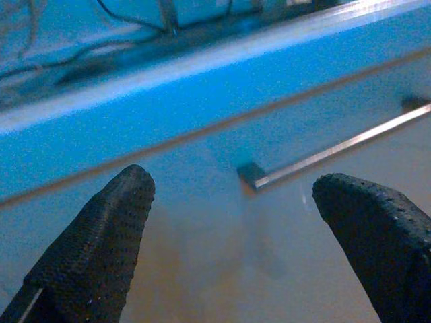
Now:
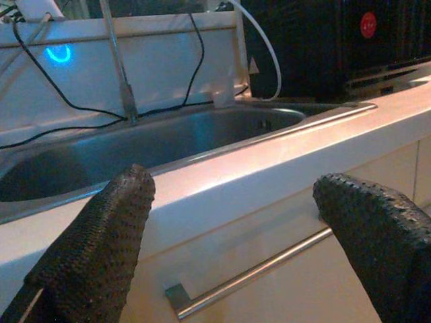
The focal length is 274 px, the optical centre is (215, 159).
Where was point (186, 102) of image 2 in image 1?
[231, 10]
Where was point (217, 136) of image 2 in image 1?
hidden
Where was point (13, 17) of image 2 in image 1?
out of view
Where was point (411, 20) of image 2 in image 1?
out of view
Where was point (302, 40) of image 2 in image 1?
out of view
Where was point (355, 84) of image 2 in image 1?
out of view
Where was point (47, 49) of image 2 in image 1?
out of view
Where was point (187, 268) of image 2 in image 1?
[261, 142]
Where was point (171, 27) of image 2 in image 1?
out of view
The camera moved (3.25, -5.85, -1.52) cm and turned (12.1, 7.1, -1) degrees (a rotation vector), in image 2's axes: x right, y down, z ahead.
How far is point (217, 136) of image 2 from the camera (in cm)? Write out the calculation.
In image 1: hidden, so can't triangulate
Depth by eye ≈ 65.9 cm
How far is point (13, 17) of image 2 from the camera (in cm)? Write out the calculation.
In image 1: out of view, so can't triangulate
Depth by eye ≈ 53.1 cm
